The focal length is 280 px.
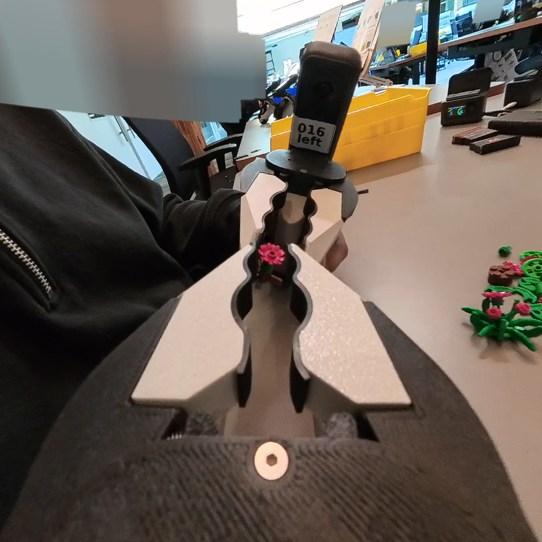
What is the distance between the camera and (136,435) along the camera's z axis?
0.057 meters

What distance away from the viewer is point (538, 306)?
0.633 ft

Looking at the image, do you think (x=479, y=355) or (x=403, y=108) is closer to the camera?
(x=479, y=355)

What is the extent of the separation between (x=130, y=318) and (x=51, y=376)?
6.7 cm

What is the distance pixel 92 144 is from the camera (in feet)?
1.019

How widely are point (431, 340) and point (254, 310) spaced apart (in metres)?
0.155

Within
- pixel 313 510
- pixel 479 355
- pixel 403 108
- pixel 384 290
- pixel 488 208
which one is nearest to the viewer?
pixel 313 510

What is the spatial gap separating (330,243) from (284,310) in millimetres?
107

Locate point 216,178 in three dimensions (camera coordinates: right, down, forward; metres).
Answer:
(-0.276, -0.474, 1.424)

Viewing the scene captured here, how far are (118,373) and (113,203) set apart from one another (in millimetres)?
250

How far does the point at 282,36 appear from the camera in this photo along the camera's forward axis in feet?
16.246

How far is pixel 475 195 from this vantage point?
342mm

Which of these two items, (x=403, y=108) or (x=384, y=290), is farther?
(x=403, y=108)

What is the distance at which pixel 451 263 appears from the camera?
0.840 feet

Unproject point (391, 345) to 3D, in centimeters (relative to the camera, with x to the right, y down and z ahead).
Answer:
(3.4, 2.1, 7.7)

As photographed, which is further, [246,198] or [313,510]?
[246,198]

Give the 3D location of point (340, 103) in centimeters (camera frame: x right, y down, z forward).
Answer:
(5.6, -13.3, 21.7)

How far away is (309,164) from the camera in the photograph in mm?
242

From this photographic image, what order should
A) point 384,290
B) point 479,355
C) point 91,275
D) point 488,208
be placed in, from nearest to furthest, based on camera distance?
1. point 479,355
2. point 91,275
3. point 384,290
4. point 488,208

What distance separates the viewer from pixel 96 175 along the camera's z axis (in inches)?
10.58

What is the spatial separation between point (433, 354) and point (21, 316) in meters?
0.252

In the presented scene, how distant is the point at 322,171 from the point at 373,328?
0.183 meters

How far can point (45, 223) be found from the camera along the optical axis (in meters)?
0.193
